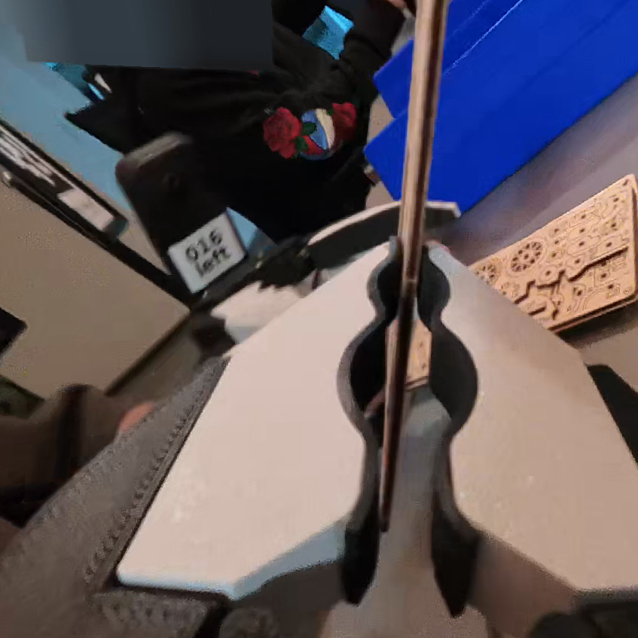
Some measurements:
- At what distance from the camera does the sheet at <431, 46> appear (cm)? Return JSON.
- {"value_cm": 10.0}
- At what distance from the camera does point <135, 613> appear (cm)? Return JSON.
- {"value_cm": 6.6}
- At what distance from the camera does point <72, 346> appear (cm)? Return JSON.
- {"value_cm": 424.7}
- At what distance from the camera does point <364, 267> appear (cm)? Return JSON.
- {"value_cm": 11.9}
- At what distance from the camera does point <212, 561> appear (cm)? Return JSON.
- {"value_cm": 6.9}
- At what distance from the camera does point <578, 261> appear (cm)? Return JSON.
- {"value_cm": 32.1}
